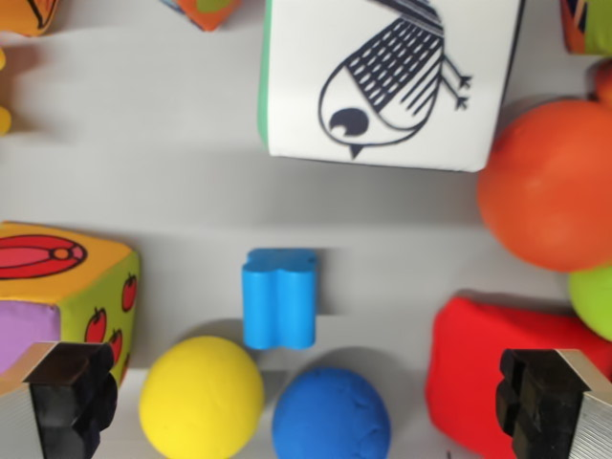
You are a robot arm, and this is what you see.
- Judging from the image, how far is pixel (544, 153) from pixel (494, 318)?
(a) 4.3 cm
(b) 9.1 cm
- b
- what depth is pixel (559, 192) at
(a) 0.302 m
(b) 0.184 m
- b
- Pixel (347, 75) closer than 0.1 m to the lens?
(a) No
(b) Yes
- a
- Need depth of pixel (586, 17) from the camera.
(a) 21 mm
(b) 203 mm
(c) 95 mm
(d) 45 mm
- b
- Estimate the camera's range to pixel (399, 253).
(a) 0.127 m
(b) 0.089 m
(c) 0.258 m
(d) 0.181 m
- c
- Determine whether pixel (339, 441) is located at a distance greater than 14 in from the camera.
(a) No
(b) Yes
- a
